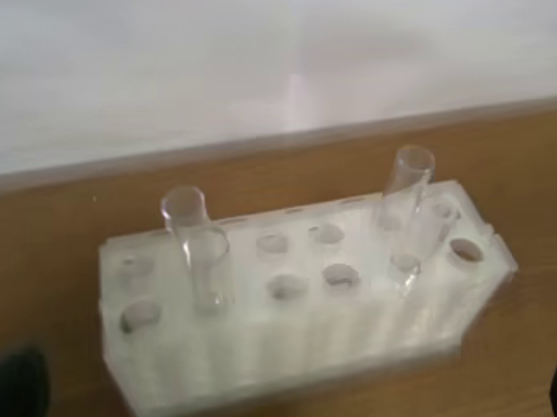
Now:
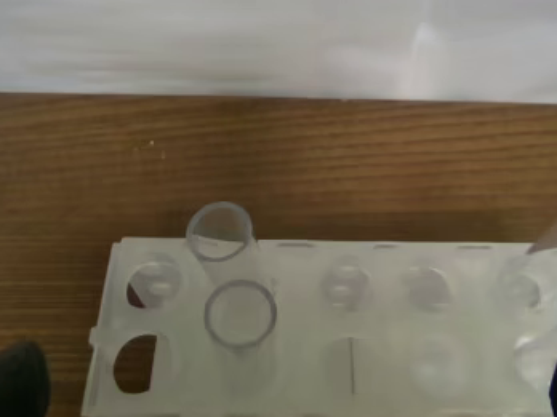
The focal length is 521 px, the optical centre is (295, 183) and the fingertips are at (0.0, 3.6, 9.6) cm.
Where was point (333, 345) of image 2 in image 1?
[270, 282]
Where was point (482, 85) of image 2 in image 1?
[347, 111]
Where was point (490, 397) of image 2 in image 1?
[383, 289]
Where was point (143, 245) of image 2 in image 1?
[122, 243]
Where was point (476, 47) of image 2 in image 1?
[334, 84]
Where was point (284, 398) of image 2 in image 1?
[243, 319]
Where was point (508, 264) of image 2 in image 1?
[376, 207]
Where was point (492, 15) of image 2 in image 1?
[340, 59]
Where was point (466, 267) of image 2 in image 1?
[350, 215]
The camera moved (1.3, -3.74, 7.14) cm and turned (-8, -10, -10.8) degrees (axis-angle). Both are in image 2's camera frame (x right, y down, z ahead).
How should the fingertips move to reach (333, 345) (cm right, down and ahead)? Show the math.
In image 1: (270, 282)
Lens distortion: small
Without the rotation = (270, 282) rotated by (8, 10, 10.8) degrees = (349, 211)
Parallax in y = 211 - 345 = -134 px
Pixels from centre = 211 - 183 = 28 px
Depth = (focal length * move down - pixels from centre * move ahead) / parallax = (521 * (-3.74) - 28 * 7.14) / (-134) = (-1948.54 - 199.92) / (-134) = -2148.46 / (-134) = 16.0 cm
Right of the camera = (x - centre x) * depth / focal length = (333 - 295) * 16.0 / 521 = 1.2 cm
Down from the camera = (y - centre y) * depth / focal length = (345 - 183) * 16.0 / 521 = 5.0 cm
From the fingertips = (right, down, depth) - fingertips = (1.2, 5.0, 16.0) - (0.0, 3.6, 9.6) = (1.2, 1.4, 6.4) cm
Between the fingers? no
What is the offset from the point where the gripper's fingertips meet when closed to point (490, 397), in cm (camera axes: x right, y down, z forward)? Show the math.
In image 1: (383, 289)
Lens distortion: small
Without the rotation = (383, 289) rotated by (8, 10, 10.8) degrees = (462, 242)
Parallax in y = 242 - 397 = -155 px
Pixels from centre = 242 - 183 = 59 px
Depth = (focal length * move down - pixels from centre * move ahead) / parallax = (521 * (-3.74) - 59 * 7.14) / (-155) = (-1948.54 - 421.26) / (-155) = -2369.8 / (-155) = 15.3 cm
Right of the camera = (x - centre x) * depth / focal length = (490 - 295) * 15.3 / 521 = 5.7 cm
Down from the camera = (y - centre y) * depth / focal length = (397 - 183) * 15.3 / 521 = 6.3 cm
From the fingertips = (right, down, depth) - fingertips = (5.7, 6.3, 15.3) - (0.0, 3.6, 9.6) = (5.7, 2.7, 5.7) cm
Between the fingers? no
